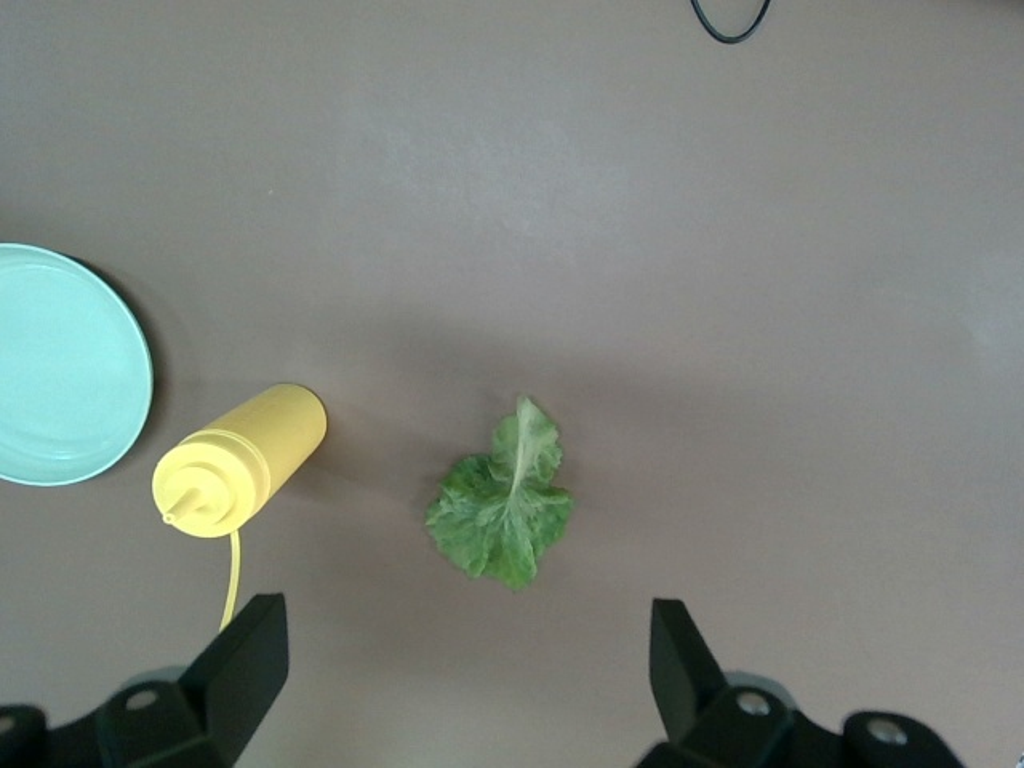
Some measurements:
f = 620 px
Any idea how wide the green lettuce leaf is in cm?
13.5 cm
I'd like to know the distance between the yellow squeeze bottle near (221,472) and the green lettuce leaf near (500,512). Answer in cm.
23.4 cm
